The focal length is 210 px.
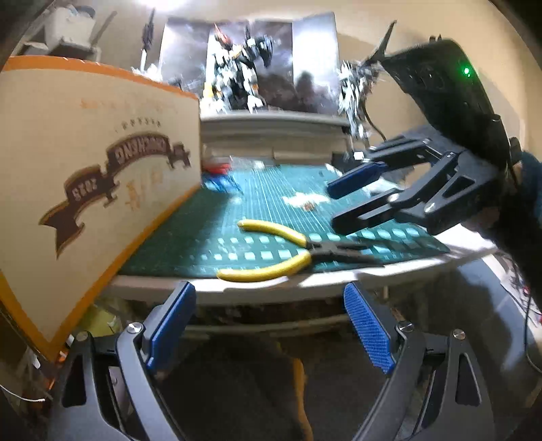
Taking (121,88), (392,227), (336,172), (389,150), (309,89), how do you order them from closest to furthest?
1. (121,88)
2. (389,150)
3. (392,227)
4. (336,172)
5. (309,89)

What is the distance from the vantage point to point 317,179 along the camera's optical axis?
409 millimetres

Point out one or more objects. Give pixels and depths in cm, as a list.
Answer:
- green cutting mat (216, 216): 22.7 cm
- yellow-handled pliers (287, 266): 14.0 cm

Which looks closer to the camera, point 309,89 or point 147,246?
point 147,246

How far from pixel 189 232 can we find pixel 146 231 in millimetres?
44

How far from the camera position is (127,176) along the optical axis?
0.14m

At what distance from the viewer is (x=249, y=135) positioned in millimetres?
569

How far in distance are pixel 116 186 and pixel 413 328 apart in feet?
0.66

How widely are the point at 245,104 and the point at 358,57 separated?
48.0 cm

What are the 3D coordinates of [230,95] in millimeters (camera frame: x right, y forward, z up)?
(-113, 497, 371)

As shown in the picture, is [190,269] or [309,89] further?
[309,89]

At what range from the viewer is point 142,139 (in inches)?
5.92

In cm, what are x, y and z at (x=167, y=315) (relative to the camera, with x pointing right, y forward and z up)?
(-4.6, 7.9, -3.9)

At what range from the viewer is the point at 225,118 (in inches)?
18.33

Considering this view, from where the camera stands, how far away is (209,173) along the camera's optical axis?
0.43 m

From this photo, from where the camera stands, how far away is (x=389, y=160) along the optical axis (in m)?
0.16

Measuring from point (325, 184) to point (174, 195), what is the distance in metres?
0.26

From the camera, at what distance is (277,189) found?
1.084ft
